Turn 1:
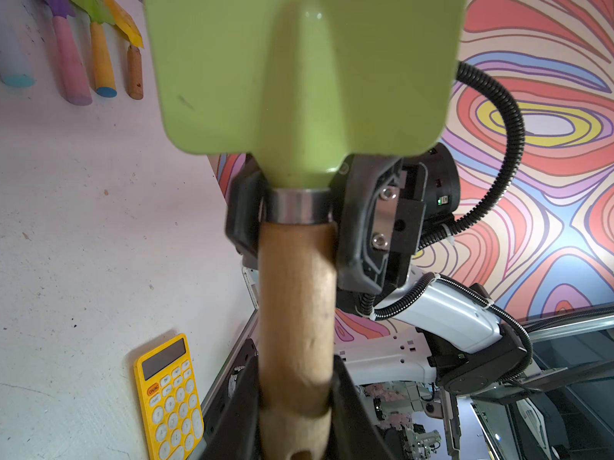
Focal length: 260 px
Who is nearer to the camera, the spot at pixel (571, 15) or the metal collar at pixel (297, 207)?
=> the metal collar at pixel (297, 207)
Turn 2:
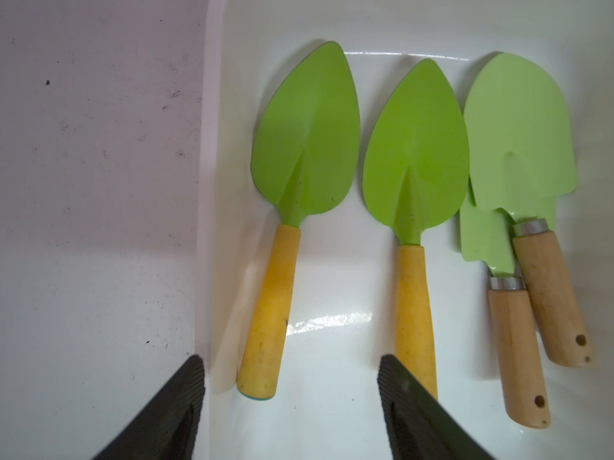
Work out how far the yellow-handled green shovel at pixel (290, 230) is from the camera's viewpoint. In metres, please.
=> 0.165 m
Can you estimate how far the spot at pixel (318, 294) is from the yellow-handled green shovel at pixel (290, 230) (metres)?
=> 0.051 m
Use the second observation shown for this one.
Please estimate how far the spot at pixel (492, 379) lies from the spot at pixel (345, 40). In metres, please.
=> 0.250 m
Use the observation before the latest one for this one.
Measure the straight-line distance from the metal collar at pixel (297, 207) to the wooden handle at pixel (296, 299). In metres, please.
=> 0.023 m
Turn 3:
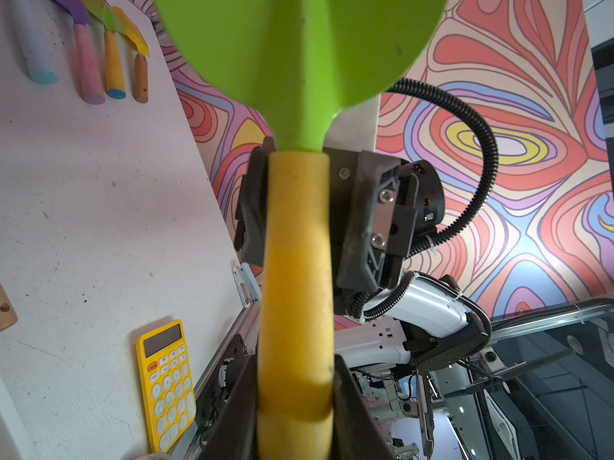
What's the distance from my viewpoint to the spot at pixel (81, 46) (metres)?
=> 0.339 m
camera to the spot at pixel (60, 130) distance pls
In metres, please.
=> 0.291 m
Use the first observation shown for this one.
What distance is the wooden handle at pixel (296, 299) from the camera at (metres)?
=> 0.070 m
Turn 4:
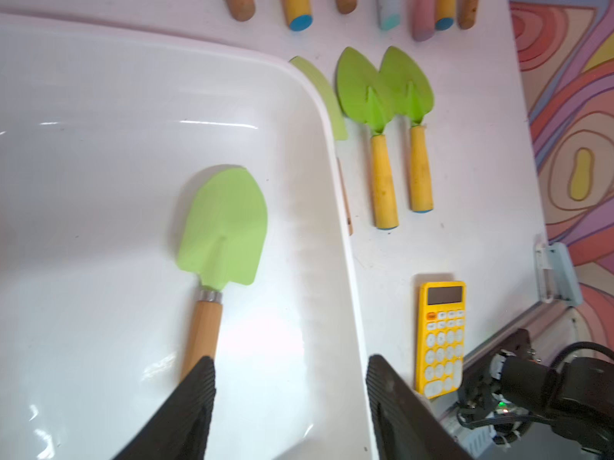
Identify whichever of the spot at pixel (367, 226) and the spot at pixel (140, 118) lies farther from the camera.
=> the spot at pixel (367, 226)
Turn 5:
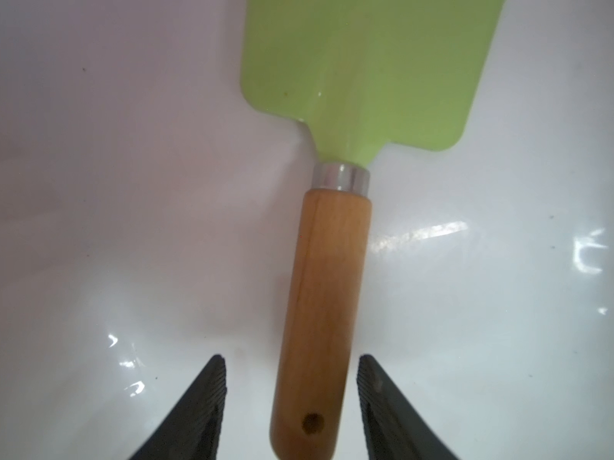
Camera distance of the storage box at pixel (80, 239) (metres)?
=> 0.105 m
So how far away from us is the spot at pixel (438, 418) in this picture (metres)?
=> 0.121 m
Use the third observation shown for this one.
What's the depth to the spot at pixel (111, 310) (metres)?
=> 0.297 m
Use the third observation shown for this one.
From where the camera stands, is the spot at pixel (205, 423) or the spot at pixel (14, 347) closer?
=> the spot at pixel (14, 347)
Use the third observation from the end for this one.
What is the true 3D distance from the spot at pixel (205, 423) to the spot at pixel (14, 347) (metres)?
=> 0.275 m
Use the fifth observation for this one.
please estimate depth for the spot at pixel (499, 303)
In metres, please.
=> 0.103 m
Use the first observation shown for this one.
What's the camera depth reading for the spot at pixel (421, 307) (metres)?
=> 0.303 m
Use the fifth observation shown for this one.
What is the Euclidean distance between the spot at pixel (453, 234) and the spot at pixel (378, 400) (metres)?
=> 0.058 m
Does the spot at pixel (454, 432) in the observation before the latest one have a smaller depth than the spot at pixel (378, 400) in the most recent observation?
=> nope
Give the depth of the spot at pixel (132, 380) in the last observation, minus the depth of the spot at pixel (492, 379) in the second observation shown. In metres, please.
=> -0.078 m
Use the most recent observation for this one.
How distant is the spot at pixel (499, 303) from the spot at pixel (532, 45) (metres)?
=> 0.080 m
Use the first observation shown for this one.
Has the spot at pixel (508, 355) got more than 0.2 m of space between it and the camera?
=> yep
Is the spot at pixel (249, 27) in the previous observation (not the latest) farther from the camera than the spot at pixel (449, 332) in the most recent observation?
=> yep
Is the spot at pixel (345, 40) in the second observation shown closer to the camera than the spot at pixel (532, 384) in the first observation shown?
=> yep
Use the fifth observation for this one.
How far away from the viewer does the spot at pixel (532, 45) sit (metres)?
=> 0.079 m
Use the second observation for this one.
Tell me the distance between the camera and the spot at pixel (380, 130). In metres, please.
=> 0.175 m
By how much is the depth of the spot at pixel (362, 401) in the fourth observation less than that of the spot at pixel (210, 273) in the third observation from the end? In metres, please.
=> 0.318 m
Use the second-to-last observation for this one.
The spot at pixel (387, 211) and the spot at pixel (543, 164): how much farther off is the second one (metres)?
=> 0.265 m
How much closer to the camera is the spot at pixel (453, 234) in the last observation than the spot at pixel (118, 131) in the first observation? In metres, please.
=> 0.272 m
